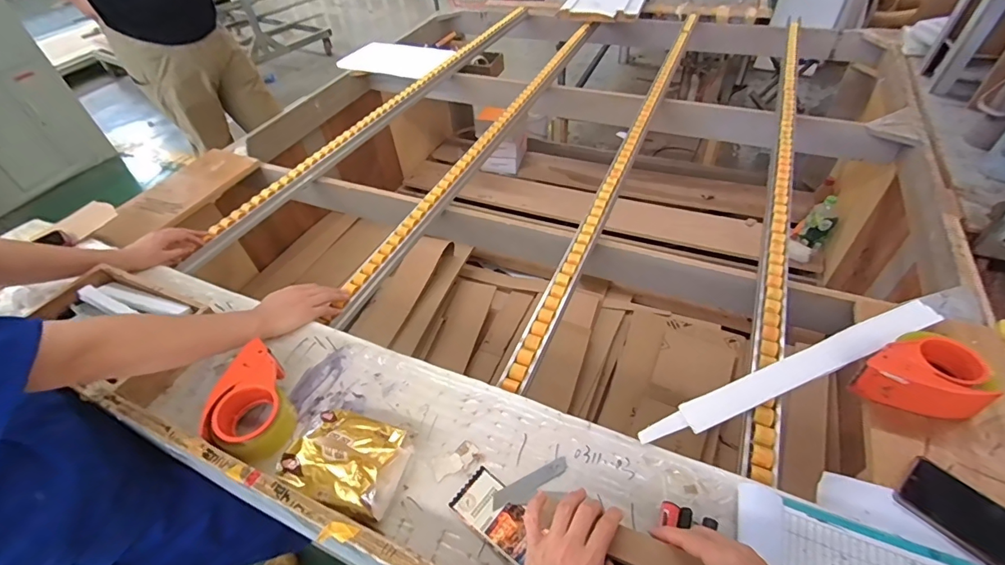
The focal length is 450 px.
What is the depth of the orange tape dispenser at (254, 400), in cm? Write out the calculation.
Edges: (269, 349), (205, 440)
True size ≈ 15.7 cm
Size in pixels = √((269 − 205)² + (440 − 349)²) = 111 px
Distance from the camera = focal length × true size ÷ size in pixels = 450 × 15.7 ÷ 111 = 63.6 cm
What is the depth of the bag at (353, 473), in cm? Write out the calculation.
Edges: (295, 439), (398, 485)
True size ≈ 14.3 cm
Size in pixels = √((398 − 295)² + (485 − 439)²) = 113 px
Distance from the camera = focal length × true size ÷ size in pixels = 450 × 14.3 ÷ 113 = 56.9 cm
